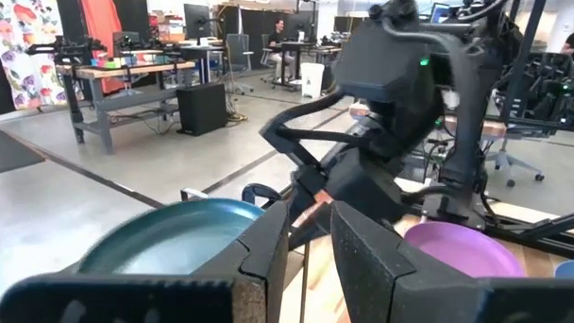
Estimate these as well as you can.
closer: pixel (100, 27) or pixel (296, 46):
Pixel (100, 27).
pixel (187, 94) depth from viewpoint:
3.7 metres.
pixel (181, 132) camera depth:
4.0 metres.
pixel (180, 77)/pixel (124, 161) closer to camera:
Pixel (124, 161).
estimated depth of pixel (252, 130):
4.1 metres.
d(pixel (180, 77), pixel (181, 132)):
0.7 metres.
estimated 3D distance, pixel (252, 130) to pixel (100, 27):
2.8 metres.
